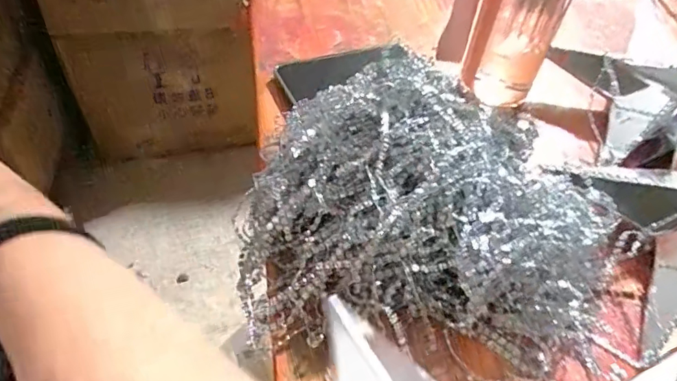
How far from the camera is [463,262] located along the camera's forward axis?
28.0 cm

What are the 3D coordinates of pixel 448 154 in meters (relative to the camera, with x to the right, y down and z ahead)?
(0.068, -0.023, 0.293)

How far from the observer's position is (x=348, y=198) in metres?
0.306

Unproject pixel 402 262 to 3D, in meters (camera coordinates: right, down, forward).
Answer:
(0.039, 0.044, 0.287)

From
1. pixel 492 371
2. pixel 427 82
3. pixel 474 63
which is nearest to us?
pixel 492 371

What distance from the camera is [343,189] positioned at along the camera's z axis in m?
0.306

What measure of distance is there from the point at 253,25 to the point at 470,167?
37.7cm

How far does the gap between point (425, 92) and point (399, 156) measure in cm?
5.1

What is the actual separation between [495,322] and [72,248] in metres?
0.236

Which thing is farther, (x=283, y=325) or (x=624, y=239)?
(x=624, y=239)

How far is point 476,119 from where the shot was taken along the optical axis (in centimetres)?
32.4

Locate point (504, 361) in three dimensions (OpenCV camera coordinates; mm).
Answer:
(101, 104, 284)

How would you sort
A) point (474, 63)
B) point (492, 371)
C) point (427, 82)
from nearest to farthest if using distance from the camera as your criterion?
1. point (492, 371)
2. point (427, 82)
3. point (474, 63)

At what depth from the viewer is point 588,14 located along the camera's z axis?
0.708m

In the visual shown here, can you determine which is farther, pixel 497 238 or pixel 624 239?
pixel 624 239

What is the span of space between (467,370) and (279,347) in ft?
0.371

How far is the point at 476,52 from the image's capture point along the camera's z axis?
47.0 cm

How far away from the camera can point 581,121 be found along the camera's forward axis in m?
0.456

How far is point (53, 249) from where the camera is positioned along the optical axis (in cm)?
21.2

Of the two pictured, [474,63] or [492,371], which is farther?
[474,63]

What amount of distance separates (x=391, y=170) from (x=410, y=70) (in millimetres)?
74

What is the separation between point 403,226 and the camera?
0.282m

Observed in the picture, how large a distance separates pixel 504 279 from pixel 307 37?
0.371 meters
